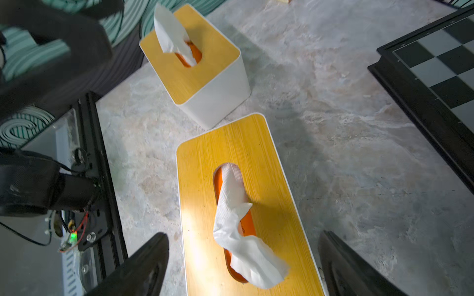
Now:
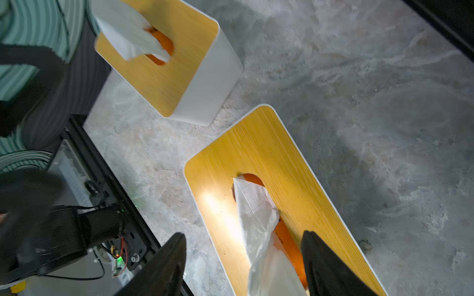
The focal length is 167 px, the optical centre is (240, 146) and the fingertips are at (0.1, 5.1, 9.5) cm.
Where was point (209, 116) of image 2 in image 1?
[212, 122]
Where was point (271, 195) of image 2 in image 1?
[246, 186]
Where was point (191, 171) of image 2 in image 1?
[183, 151]
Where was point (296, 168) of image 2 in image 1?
[272, 168]
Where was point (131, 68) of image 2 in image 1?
[162, 63]
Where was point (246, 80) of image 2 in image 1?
[250, 103]
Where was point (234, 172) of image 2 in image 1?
[219, 160]
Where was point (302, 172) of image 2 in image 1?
[276, 172]
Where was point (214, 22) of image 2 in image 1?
[237, 49]
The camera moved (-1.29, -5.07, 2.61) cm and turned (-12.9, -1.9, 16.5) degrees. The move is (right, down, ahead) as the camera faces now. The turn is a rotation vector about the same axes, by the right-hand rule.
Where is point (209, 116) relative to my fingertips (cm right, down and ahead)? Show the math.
In image 1: (212, 122)
Lens distortion: small
Without the rotation = (212, 122) rotated by (12.9, 1.9, -16.5) degrees = (205, 91)
Parallax in y = 91 - 116 = -25 px
Pixels from centre = 91 - 146 = -55 px
Depth = (focal length × move down - pixels from centre × move ahead) / parallax = (167 × (-5.07) - (-55) × 2.61) / (-25) = (-846.69 - (-143.55)) / (-25) = -703.14 / (-25) = 28.1 cm
Right of the camera ≈ -5.2 cm
Down from the camera ≈ -4.7 cm
From the fingertips = (right, down, depth) - fingertips = (-5.2, -4.7, 28.1) - (0.1, 5.1, 9.5) = (-5.3, -9.8, 18.6) cm
Would the fingertips close on that exact spot? no
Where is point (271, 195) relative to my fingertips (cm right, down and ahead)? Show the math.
In image 1: (246, 186)
Lens distortion: small
Without the rotation = (246, 186) rotated by (12.9, 1.9, -16.5) degrees = (257, 144)
Parallax in y = 144 - 195 = -51 px
Pixels from centre = 144 - 146 = -2 px
Depth = (focal length × move down - pixels from centre × move ahead) / parallax = (167 × (-5.07) - (-2) × 2.61) / (-51) = (-846.69 - (-5.22)) / (-51) = -841.47 / (-51) = 16.5 cm
Right of the camera ≈ 3.0 cm
Down from the camera ≈ 4.6 cm
From the fingertips = (right, down, depth) - fingertips = (3.0, 4.6, 16.5) - (0.1, 5.1, 9.5) = (2.9, -0.5, 7.0) cm
Would the fingertips close on that exact spot? no
